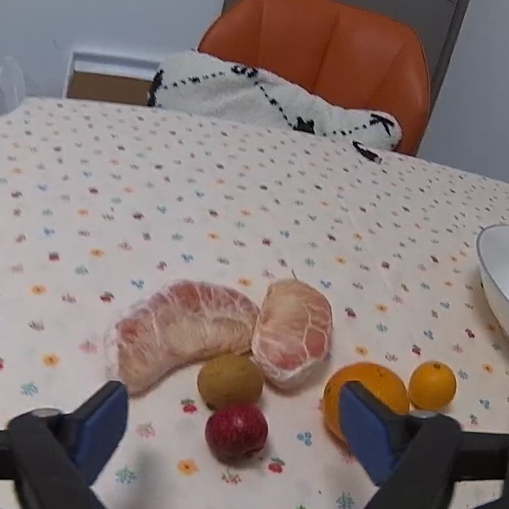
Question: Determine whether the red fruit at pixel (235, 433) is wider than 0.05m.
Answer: no

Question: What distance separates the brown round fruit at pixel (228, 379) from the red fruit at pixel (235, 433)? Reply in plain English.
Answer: The red fruit at pixel (235, 433) lies at a distance from the brown round fruit at pixel (228, 379) of about 0.026m.

